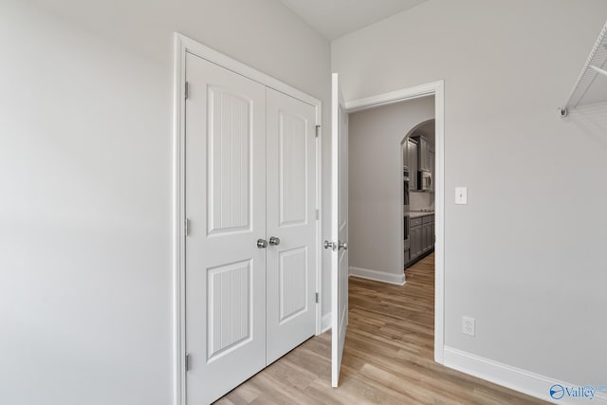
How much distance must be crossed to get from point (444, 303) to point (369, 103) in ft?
5.70

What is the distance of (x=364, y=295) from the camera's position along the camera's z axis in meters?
3.55

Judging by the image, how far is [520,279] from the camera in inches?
71.3

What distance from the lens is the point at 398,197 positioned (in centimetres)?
400

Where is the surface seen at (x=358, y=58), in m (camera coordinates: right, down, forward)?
(0.50, -1.32, 2.53)

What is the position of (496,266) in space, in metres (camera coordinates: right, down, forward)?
(1.31, 0.44, 1.88)

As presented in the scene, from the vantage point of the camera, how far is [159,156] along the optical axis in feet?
4.62

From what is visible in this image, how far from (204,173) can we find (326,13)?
172cm

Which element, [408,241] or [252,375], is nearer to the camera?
[252,375]

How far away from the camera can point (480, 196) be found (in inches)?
76.0

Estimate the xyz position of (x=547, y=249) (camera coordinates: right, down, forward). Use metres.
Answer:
(1.52, 0.29, 1.72)

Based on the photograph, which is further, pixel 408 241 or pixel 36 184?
pixel 408 241

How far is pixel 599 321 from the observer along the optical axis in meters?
1.59

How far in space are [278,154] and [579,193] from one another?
1.89 metres

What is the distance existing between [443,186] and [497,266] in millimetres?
643

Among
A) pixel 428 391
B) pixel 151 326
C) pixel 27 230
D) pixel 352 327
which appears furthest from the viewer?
pixel 352 327

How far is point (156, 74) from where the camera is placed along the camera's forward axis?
1.39 meters

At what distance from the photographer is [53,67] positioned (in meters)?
1.08

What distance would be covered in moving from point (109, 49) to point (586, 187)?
260 cm

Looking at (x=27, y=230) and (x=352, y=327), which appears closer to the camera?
(x=27, y=230)

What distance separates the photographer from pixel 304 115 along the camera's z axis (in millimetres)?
2336

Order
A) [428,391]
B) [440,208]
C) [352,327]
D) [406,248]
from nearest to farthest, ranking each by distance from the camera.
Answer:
[428,391], [440,208], [352,327], [406,248]

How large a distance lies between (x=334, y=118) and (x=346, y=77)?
103 centimetres
